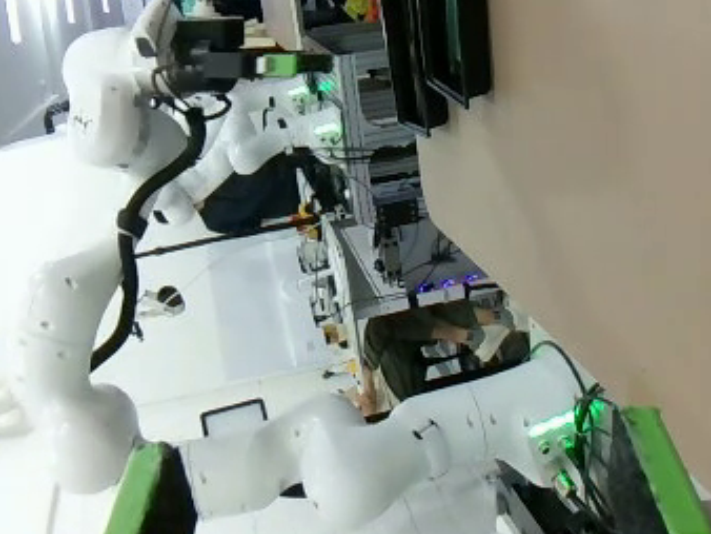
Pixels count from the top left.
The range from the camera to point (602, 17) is 48.1 cm.
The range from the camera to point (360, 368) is 289.2 cm.
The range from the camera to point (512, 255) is 76.3 cm.
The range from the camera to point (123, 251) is 89.4 cm.
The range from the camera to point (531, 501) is 121.8 cm.
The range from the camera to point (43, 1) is 534.3 cm.
